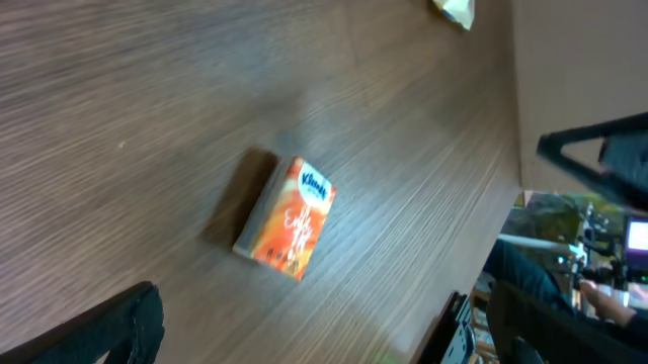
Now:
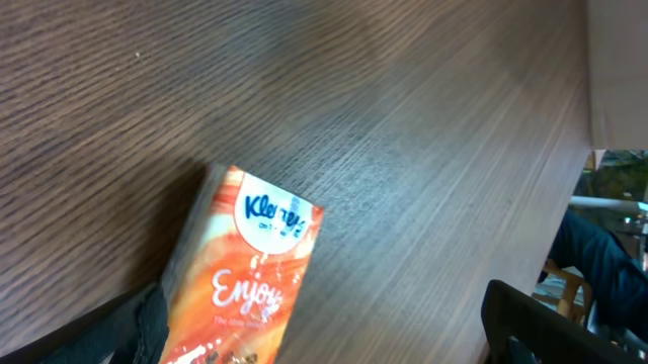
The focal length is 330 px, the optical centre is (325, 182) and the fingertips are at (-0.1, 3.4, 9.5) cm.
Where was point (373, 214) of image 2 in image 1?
[359, 204]
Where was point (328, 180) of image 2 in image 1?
[335, 177]
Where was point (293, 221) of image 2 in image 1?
[322, 191]
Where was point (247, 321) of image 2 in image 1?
[297, 239]
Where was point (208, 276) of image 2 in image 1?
[283, 210]
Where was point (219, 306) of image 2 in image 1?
[286, 227]
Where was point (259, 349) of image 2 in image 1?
[300, 258]
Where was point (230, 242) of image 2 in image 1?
[294, 194]
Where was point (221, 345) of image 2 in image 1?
[284, 249]
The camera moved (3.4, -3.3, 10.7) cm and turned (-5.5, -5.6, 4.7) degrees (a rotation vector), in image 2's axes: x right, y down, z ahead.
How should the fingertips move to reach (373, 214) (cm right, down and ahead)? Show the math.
Same point in image 1: (359, 204)
Lens distortion: small
Corrected for the turn = (359, 204) rotated by (5.5, 5.6, -4.7) degrees = (392, 168)
Disparity in y = 168 - 214 = -46 px
Pixels from centre = 168 - 182 = -14 px
Depth = (focal length * move down - pixels from centre * move ahead) / disparity = (330 * (-3.3) - (-14) * 10.7) / (-46) = (-1089 - (-149.8)) / (-46) = -939.2 / (-46) = 20.4 cm
Right of the camera = (x - centre x) * depth / focal length = (373 - 325) * 20.4 / 330 = 3.0 cm
Down from the camera = (y - centre y) * depth / focal length = (214 - 182) * 20.4 / 330 = 2.0 cm
From the fingertips = (right, down, depth) - fingertips = (3.0, 2.0, 20.4) - (-0.1, 3.4, 9.5) = (3.1, -1.4, 10.9) cm
Between the fingers? no
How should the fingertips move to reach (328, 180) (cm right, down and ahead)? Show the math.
Same point in image 1: (335, 177)
Lens distortion: small
Corrected for the turn = (335, 177) rotated by (5.5, 5.6, -4.7) degrees = (366, 143)
Disparity in x = 366 - 328 = 38 px
Pixels from centre = 366 - 325 = 41 px
Depth = (focal length * move right - pixels from centre * move ahead) / disparity = (330 * 3.4 - 41 * 10.7) / 38 = (1122 - 438.7) / 38 = 683.3 / 38 = 18.0 cm
Right of the camera = (x - centre x) * depth / focal length = (328 - 325) * 18.0 / 330 = 0.2 cm
Down from the camera = (y - centre y) * depth / focal length = (180 - 182) * 18.0 / 330 = -0.1 cm
From the fingertips = (right, down, depth) - fingertips = (0.2, -0.1, 18.0) - (-0.1, 3.4, 9.5) = (0.3, -3.5, 8.5) cm
Between the fingers? no
